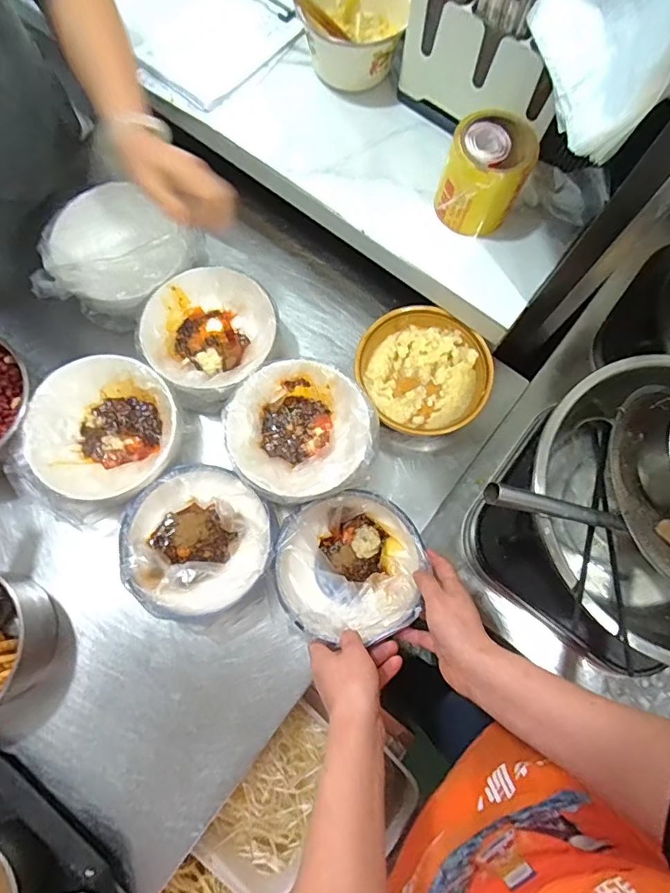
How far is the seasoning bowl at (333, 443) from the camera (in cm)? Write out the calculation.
Edge pixels: (223, 432), (378, 432)
Actual size: about 19.6 cm
Size in the image = 378 - 223 = 155 px
Focal length: about 500 px
Depth = focal length * actual size / size in the image = 500 * 19.6 / 155 = 63.2 cm
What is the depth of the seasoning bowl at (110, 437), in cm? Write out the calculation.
Edge pixels: (22, 430), (181, 430)
Actual size: about 19.7 cm
Size in the image = 181 - 22 = 159 px
Depth = focal length * actual size / size in the image = 500 * 19.7 / 159 = 61.9 cm
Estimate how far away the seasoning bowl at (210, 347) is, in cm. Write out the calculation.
Edge pixels: (255, 281), (161, 378)
Actual size: about 18.0 cm
Size in the image = sqrt((255 - 161)^2 + (378 - 281)^2) = 135 px
Depth = focal length * actual size / size in the image = 500 * 18.0 / 135 = 66.7 cm
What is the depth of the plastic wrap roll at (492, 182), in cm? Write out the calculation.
Edge pixels: (506, 112), (467, 236)
Actual size: about 15.5 cm
Size in the image = sqrt((506 - 467)^2 + (236 - 112)^2) = 130 px
Depth = focal length * actual size / size in the image = 500 * 15.5 / 130 = 59.6 cm
